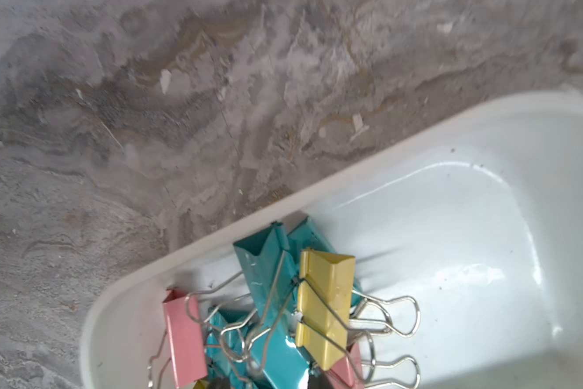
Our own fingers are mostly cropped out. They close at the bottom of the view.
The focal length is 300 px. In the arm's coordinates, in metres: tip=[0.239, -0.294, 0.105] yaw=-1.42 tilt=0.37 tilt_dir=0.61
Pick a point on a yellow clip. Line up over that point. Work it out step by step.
Yellow clip: pixel (324, 305)
Where the gripper would land: (287, 309)
Gap right in the picture ≈ 0.018 m
Gap up in the picture ≈ 0.005 m
Picture right, in the arm's axes = (cos(yaw), sin(yaw)) = (cos(-1.42), sin(-1.42)) = (0.150, -0.989)
Picture up, in the arm's axes = (-sin(yaw), cos(yaw)) = (0.989, 0.150)
Move = gap right × picture right + gap up × picture up = 0.018 × (0.150, -0.989) + 0.005 × (0.989, 0.150) = (0.008, -0.017) m
Target = tip + move = (0.239, -0.294) + (0.008, -0.017) = (0.247, -0.311) m
Length of the move = √(0.008² + (-0.017)²) = 0.019 m
Lined up before moving (within 0.02 m)? 0.019 < 0.02, so yes
